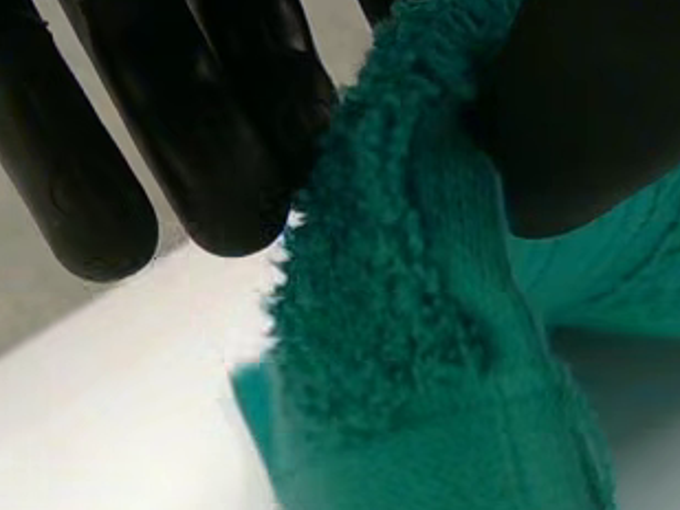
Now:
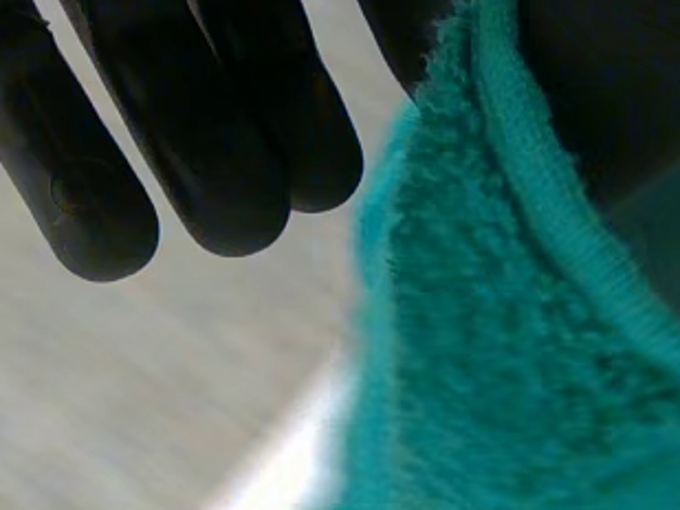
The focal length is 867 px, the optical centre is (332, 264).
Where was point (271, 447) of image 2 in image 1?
[121, 284]
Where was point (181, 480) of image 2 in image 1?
[37, 288]
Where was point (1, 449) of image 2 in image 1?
out of view
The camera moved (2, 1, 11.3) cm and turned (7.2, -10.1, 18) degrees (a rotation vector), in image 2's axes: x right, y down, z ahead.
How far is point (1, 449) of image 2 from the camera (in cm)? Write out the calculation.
Match in image 1: out of view, so can't triangulate
Estimated depth ≈ 56.1 cm
